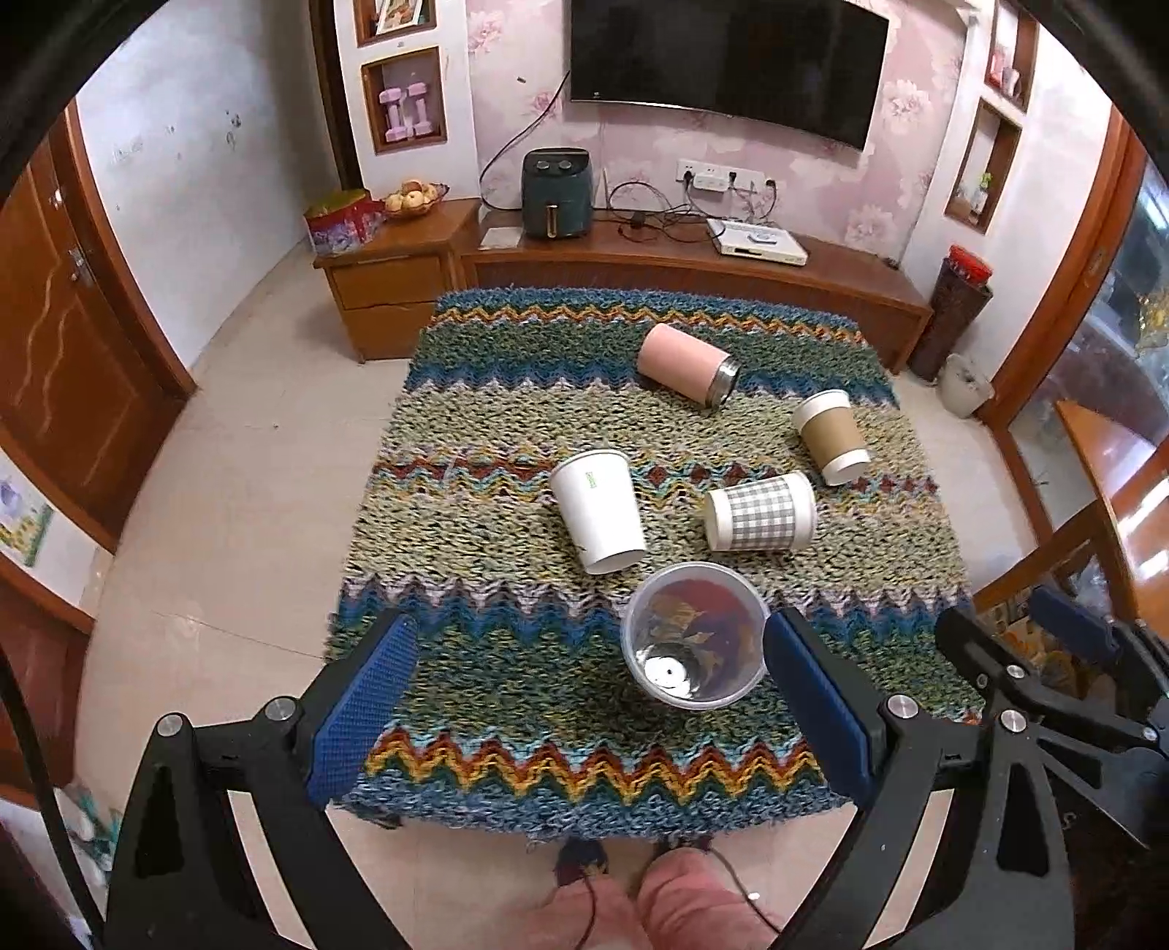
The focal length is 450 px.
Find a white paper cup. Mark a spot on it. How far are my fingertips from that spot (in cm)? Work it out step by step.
Where the fingertips would meet: pixel (585, 605), depth ~ 13.1 cm
White paper cup: pixel (590, 483), depth ~ 35.4 cm
Forward = object depth - fingertip depth = 35.4 - 13.1 = 22.3 cm
Right of the fingertips ~ 0.3 cm
Down from the fingertips ~ -3.9 cm
Straight-line distance = sqrt(forward**2 + right**2 + down**2) = sqrt(22.3**2 + 0.3**2 + (-3.9)**2) = 22.6 cm
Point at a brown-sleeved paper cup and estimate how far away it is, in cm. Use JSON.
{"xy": [825, 424], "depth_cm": 40.9}
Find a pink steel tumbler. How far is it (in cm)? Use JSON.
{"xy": [671, 357], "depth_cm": 46.3}
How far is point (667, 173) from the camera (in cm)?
133.6
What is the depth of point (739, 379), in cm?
52.0
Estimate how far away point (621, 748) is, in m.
0.30
